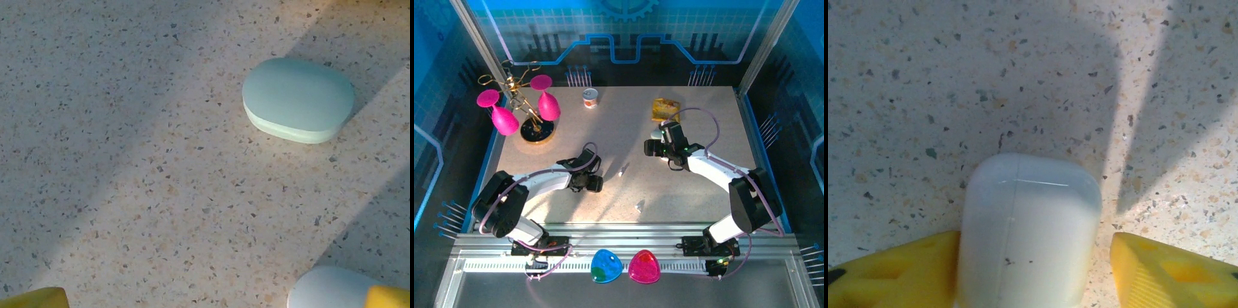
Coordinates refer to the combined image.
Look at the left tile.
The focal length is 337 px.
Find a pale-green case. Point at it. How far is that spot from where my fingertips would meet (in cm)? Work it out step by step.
Where the fingertips would meet: at (215, 305), depth ≈ 9.3 cm
Pale-green case: at (298, 99), depth ≈ 17.7 cm
Forward = object depth − fingertip depth = 17.7 − 9.3 = 8.4 cm
Right of the fingertips ≈ 4.5 cm
Down from the fingertips ≈ -7.7 cm
Distance = √(forward² + right² + down²) = √(8.4² + 4.5² + (-7.7)²) = 12.3 cm
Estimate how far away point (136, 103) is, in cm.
22.6
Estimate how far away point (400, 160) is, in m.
0.182
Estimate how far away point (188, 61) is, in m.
0.226
